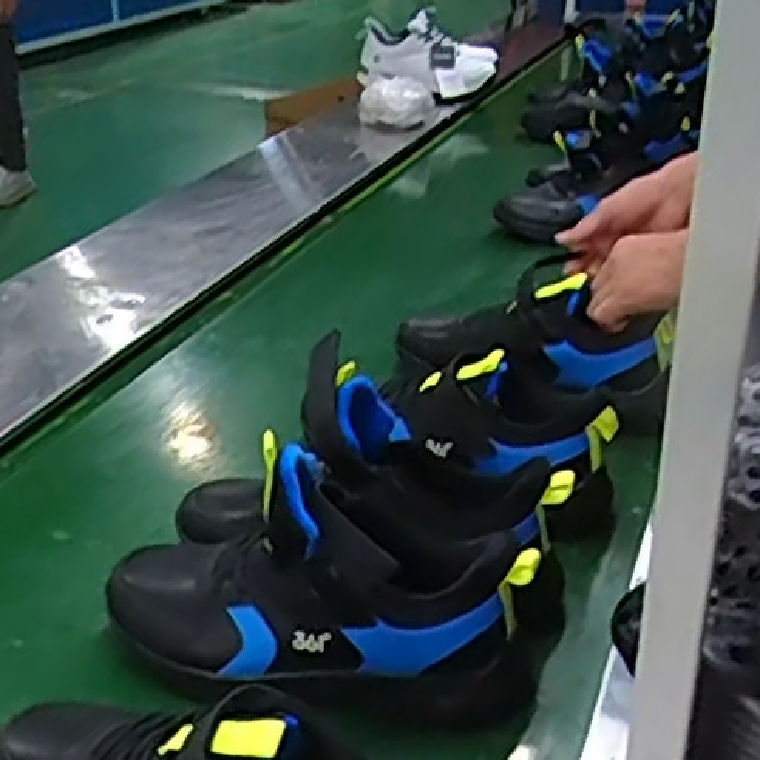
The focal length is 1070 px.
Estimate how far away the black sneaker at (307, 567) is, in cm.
70.1
